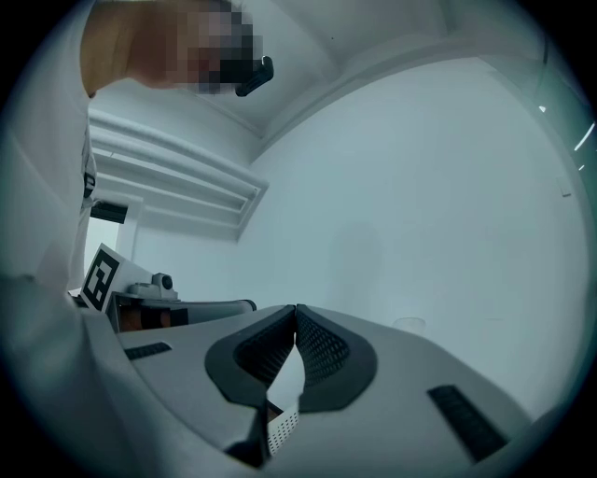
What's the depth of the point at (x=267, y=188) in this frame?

117.0cm

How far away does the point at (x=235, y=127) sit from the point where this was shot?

149.7cm

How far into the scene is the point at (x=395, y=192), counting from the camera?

54.7cm

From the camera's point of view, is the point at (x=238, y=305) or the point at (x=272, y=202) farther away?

the point at (x=272, y=202)

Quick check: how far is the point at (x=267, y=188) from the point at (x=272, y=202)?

18.6cm

